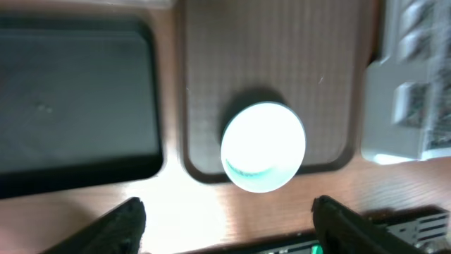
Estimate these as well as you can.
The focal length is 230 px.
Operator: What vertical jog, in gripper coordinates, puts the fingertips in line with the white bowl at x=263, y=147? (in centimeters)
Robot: 10.6 down
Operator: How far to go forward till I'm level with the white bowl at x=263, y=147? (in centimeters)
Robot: 22.4
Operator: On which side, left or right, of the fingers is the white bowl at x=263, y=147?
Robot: right
